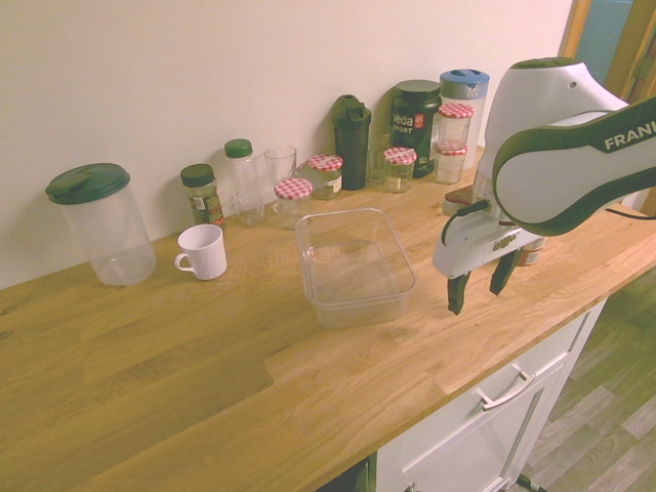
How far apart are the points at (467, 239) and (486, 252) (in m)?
0.06
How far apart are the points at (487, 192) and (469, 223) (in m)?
0.04
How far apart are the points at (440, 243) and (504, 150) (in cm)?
16.1
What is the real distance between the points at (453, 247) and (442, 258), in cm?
2.6
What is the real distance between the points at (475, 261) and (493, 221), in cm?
5.9
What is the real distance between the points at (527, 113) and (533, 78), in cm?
3.4
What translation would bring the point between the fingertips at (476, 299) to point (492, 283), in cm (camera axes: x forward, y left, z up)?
1.4, -3.2, 2.4
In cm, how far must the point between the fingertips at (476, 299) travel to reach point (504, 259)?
7.6
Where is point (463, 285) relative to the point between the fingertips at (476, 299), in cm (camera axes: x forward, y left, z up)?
-6.7, 4.2, 2.9
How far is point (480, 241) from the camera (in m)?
0.52
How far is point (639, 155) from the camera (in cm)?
29.8
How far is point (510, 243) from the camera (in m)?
0.56
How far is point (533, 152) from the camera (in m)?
0.35
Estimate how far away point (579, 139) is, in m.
0.33
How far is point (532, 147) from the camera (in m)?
0.35
